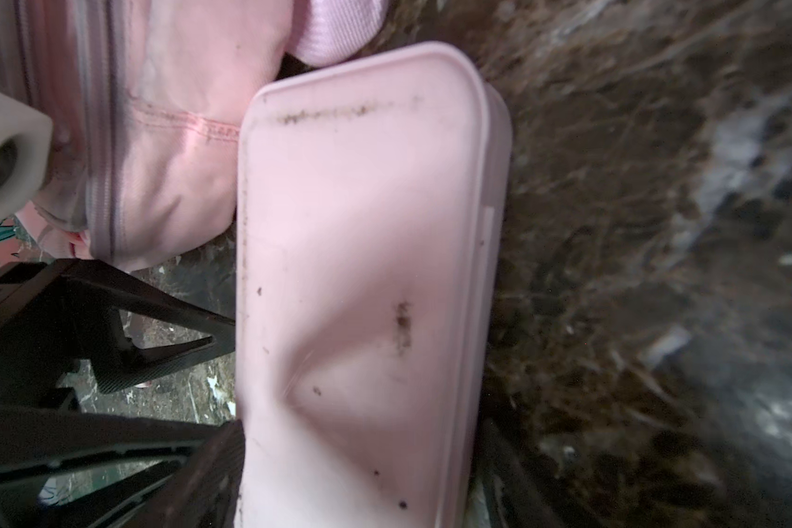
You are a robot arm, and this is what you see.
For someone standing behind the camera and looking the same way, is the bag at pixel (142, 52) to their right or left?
left

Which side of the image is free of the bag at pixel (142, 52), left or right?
right

